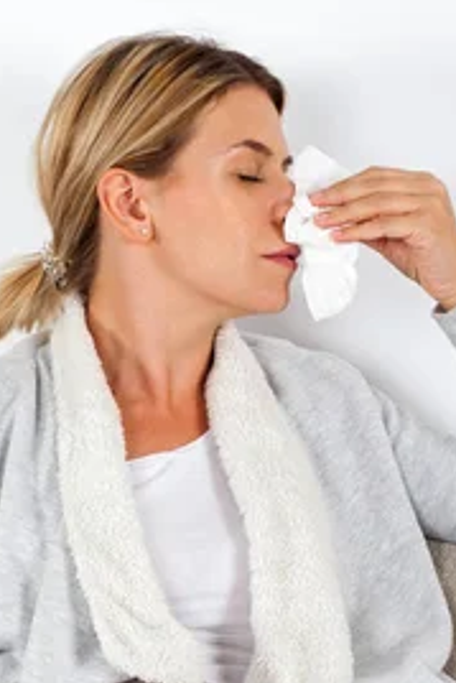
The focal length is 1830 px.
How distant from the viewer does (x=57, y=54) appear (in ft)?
7.51

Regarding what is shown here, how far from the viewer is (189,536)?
197 centimetres

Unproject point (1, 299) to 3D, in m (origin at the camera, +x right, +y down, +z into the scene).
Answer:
(-0.26, -0.05, 2.12)

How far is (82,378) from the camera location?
1.97 m

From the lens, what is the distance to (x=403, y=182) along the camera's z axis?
198 centimetres

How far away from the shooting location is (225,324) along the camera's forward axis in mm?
2112

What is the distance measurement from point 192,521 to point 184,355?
0.66 feet

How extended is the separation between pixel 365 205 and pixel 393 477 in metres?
0.31

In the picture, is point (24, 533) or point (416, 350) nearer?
point (24, 533)

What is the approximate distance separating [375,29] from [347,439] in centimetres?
51

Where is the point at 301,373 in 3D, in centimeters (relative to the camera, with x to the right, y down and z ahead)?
(9, 4, 212)

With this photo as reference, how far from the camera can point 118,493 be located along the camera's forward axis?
1.90 meters

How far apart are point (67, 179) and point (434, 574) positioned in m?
0.60

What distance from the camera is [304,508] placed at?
1.94 metres

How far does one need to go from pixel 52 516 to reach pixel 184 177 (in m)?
0.39

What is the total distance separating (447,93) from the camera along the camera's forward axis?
222 centimetres

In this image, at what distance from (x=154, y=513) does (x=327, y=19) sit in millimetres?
663

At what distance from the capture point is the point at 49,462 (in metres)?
1.95

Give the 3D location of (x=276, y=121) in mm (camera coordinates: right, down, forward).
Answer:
(54, -242, 2048)
